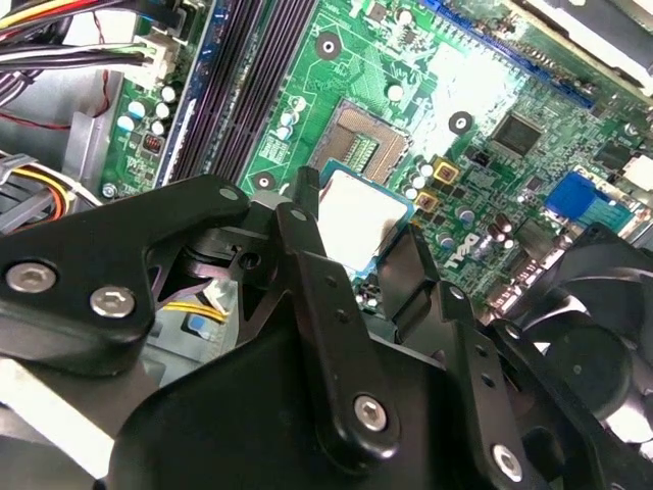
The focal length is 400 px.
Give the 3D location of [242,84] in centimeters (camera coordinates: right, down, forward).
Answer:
(-3.9, -7.5, 19.0)

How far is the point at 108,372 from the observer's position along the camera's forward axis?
6.3 centimetres

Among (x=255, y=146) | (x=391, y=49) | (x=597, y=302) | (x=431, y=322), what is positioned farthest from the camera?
(x=255, y=146)

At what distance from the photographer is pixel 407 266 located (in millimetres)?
138

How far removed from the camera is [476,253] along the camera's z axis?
23.9 cm

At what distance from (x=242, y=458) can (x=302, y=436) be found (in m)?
0.01

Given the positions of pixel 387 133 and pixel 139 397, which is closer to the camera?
pixel 139 397

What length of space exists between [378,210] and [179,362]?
0.715ft

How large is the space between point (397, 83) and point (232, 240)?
0.13 m

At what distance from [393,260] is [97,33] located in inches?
6.83

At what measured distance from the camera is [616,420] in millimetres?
137

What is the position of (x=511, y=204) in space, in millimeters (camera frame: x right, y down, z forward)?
(103, -21, 223)

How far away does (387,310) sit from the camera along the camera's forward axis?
13.8 centimetres

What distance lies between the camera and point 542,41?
0.13m

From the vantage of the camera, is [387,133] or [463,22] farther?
[387,133]

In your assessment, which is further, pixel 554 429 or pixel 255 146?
pixel 255 146

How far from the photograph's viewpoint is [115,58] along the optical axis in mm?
153

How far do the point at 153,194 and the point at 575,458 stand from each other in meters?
0.11

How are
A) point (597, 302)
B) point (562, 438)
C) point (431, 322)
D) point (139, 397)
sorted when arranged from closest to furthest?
point (139, 397) → point (562, 438) → point (431, 322) → point (597, 302)

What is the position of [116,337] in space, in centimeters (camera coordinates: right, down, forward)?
(-3.1, 1.4, 6.0)

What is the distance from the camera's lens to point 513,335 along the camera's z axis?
0.12m

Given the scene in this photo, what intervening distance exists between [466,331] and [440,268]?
150 mm

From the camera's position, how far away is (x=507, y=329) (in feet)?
0.39
